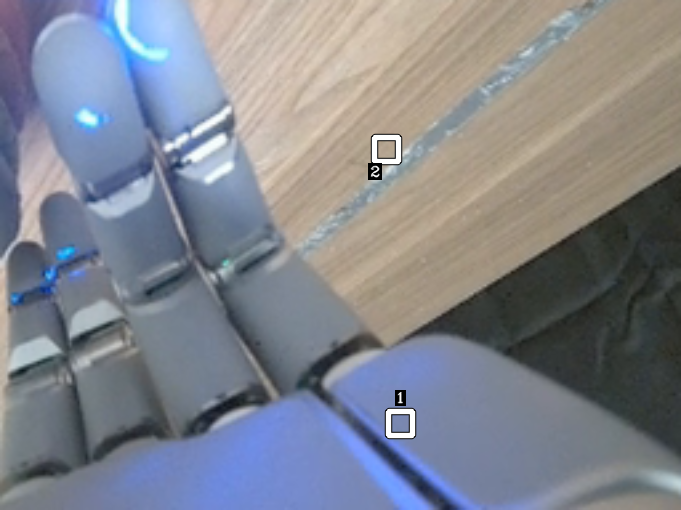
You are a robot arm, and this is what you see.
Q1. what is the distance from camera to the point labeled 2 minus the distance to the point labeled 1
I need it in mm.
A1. Depth-wise, the point labeled 2 exceeds the point labeled 1 by 289 millimetres.

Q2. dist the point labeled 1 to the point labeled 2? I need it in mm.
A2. Straight-line distance, the point labeled 1 to the point labeled 2: 297 millimetres.

